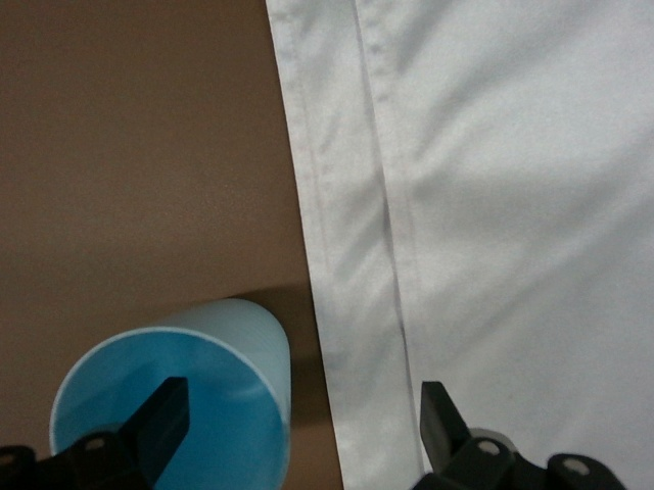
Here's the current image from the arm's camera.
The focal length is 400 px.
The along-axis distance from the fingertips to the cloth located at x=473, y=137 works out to 3.7cm.
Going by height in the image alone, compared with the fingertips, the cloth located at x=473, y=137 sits higher.
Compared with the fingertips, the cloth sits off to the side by 8.0cm right.
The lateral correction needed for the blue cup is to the left.
